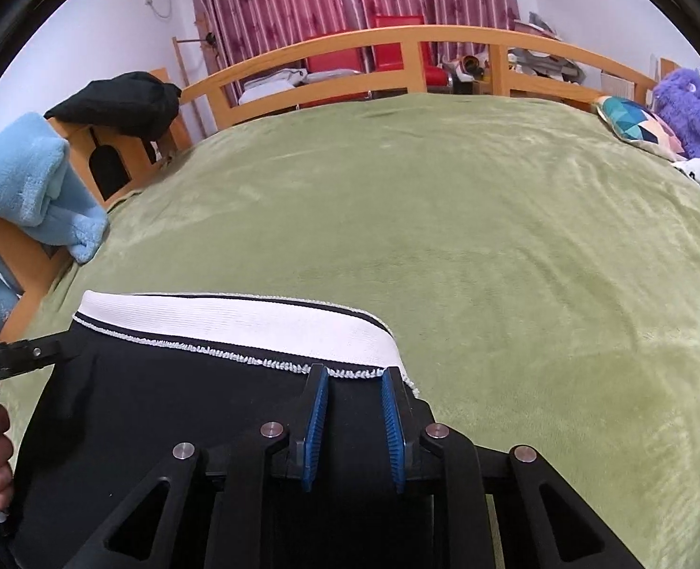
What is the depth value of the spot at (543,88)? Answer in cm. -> 63.9
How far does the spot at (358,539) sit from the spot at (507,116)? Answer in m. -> 0.778
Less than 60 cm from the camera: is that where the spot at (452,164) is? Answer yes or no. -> Yes.
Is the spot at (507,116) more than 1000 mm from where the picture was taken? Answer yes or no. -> No.
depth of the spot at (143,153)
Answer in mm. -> 743
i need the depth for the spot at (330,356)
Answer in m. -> 0.117
